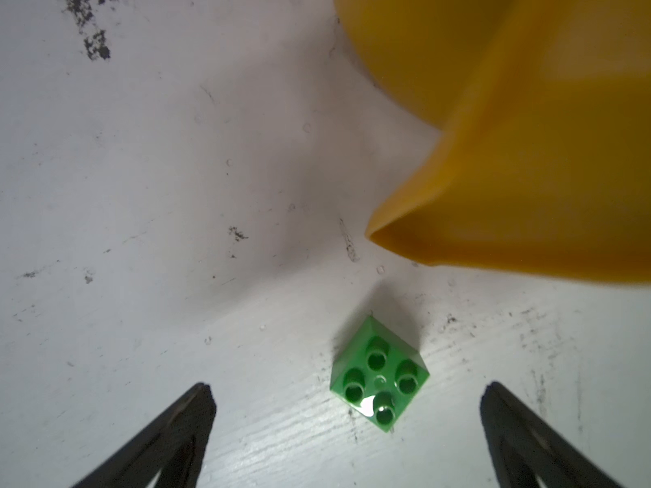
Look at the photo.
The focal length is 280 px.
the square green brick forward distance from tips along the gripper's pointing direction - 0.7 inches
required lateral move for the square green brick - right
